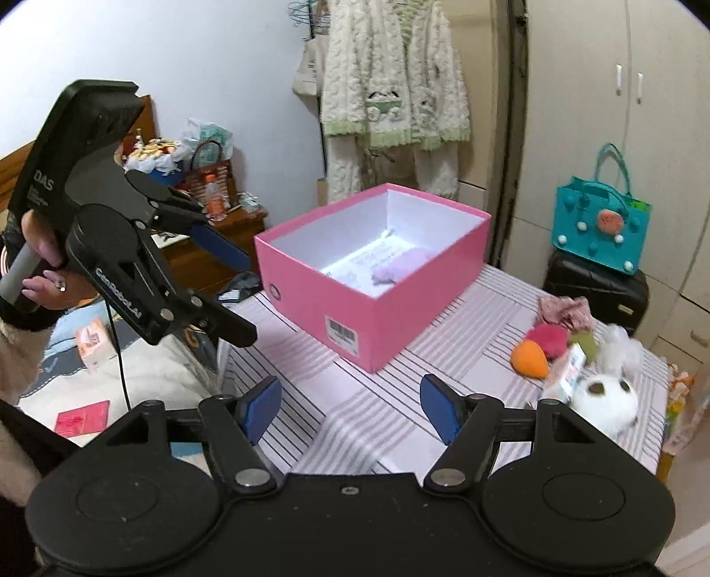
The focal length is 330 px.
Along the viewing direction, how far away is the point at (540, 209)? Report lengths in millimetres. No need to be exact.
988 mm

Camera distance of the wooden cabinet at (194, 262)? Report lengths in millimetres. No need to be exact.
1114 mm

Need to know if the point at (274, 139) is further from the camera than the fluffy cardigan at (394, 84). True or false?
True

